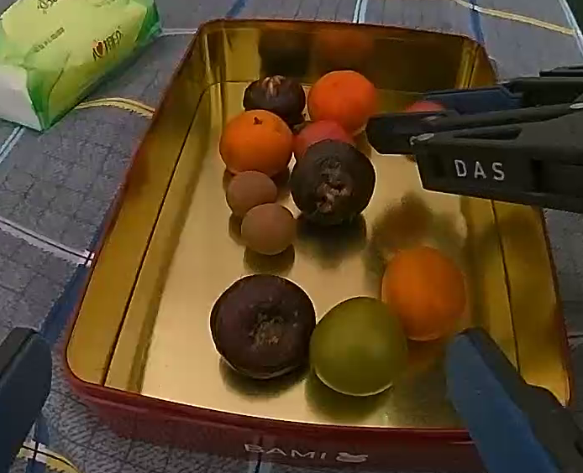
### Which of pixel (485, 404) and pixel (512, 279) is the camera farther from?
pixel (512, 279)

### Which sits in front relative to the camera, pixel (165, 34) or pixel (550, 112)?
pixel (550, 112)

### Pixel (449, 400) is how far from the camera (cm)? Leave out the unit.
20.1

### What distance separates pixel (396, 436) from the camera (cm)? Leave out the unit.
14.8

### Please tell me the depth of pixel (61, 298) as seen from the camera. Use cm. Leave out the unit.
22.0

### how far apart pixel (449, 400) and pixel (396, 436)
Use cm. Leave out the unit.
6.3

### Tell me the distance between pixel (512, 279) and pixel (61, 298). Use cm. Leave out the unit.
20.8

